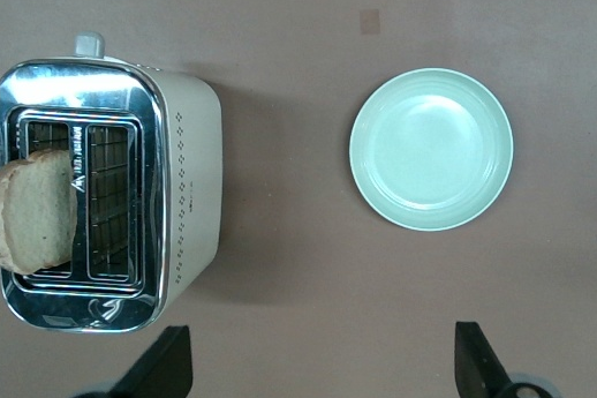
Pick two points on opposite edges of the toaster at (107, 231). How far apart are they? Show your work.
Real size ≈ 24.8 cm
Edges: (107, 57), (107, 331)
Apparent size = 331 − 57 = 274 px
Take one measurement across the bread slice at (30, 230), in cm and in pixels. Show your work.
Real size ≈ 9.6 cm
Edges: (25, 160), (34, 271)
Apparent size = √((34 − 25)² + (271 − 160)²) = 111 px
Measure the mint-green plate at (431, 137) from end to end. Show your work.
Real size ≈ 19.9 cm
Edges: (349, 149), (512, 149)
Apparent size = 512 − 349 = 163 px
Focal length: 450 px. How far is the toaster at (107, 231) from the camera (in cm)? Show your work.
Distance from the camera = focal length × real size / apparent size = 450 × 24.8 / 274 = 40.7 cm
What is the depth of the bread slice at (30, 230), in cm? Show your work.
Distance from the camera = focal length × real size / apparent size = 450 × 9.6 / 111 = 38.9 cm
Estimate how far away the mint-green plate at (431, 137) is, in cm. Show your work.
Distance from the camera = focal length × real size / apparent size = 450 × 19.9 / 163 = 54.9 cm
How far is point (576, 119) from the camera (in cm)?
56.0
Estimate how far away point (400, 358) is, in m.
0.600
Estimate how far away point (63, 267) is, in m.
0.403
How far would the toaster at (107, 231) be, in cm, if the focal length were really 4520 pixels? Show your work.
Distance from the camera = focal length × real size / apparent size = 4520 × 24.8 / 274 = 409.1 cm
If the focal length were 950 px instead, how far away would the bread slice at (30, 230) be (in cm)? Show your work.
Distance from the camera = focal length × real size / apparent size = 950 × 9.6 / 111 = 82.2 cm
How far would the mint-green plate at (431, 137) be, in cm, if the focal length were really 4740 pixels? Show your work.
Distance from the camera = focal length × real size / apparent size = 4740 × 19.9 / 163 = 578.7 cm
